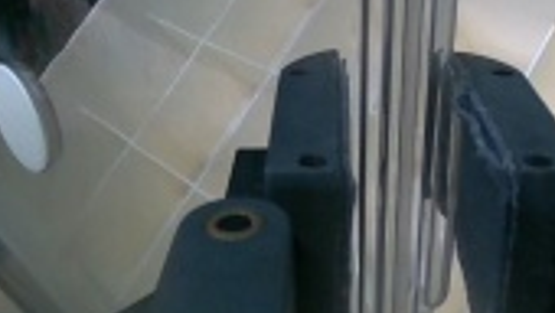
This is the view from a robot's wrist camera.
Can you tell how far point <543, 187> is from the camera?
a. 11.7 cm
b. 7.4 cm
b.
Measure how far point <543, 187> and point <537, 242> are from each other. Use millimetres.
6 mm
